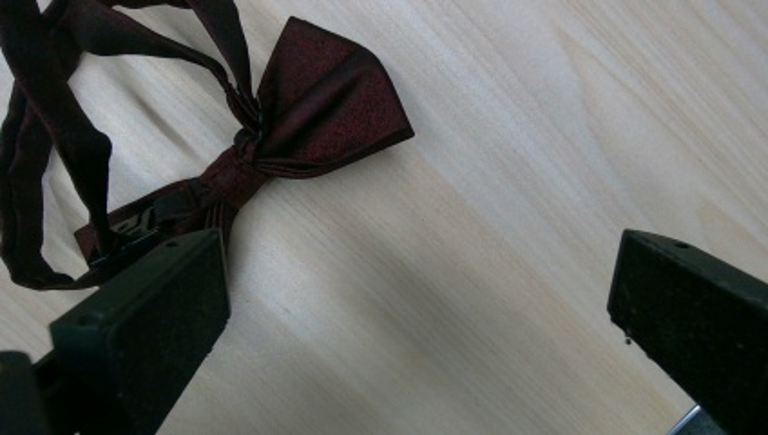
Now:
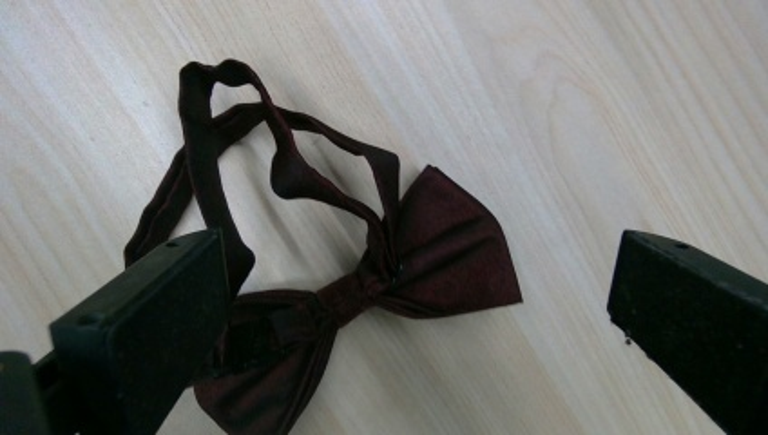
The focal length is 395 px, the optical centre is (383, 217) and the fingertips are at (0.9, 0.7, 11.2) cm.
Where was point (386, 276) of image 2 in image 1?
[254, 132]
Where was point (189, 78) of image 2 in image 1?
out of view
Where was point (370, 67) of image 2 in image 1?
out of view
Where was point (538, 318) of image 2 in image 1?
[450, 152]
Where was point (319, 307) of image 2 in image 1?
[199, 184]
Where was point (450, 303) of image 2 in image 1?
[337, 151]
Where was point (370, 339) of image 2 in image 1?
[279, 217]
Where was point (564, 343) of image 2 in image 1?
[492, 182]
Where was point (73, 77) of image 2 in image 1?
out of view
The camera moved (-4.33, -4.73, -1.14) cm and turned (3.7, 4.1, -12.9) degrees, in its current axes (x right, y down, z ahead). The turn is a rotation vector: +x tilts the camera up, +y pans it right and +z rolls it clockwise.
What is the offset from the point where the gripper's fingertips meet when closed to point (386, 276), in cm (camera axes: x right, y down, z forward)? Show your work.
In image 1: (254, 132)
Lens distortion: small
With the camera's turn undone = (254, 132) rotated by (-3.7, -4.1, 12.9) degrees = (244, 126)
Shift in y = 126 - 276 = -150 px
Pixels from centre = 126 - 217 = -91 px
Depth = (focal length * move down - pixels from centre * move ahead) / shift = (395 * (-4.73) - (-91) * (-1.14)) / (-150) = (-1868.35 - 103.74) / (-150) = -1972.09 / (-150) = 13.1 cm
Right of the camera = (x - centre x) * depth / focal length = (386 - 383) * 13.1 / 395 = 0.1 cm
Down from the camera = (y - centre y) * depth / focal length = (276 - 217) * 13.1 / 395 = 2.0 cm
From the fingertips = (right, down, depth) - fingertips = (0.1, 2.0, 13.1) - (0.9, 0.7, 11.2) = (-0.8, 1.3, 1.9) cm
If I closed now, would that point be between the fingertips? no
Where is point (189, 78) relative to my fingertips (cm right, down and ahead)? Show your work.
In image 1: out of view, so can't triangulate
Estimated depth ≈ 13.9 cm
Right of the camera = (x - centre x) * depth / focal length = (189 - 383) * 13.9 / 395 = -6.8 cm
Down from the camera = (y - centre y) * depth / focal length = (78 - 217) * 13.9 / 395 = -4.9 cm
From the fingertips = (right, down, depth) - fingertips = (-6.8, -4.9, 13.9) - (0.9, 0.7, 11.2) = (-7.7, -5.6, 2.7) cm
If I closed now, would that point be between the fingertips? no
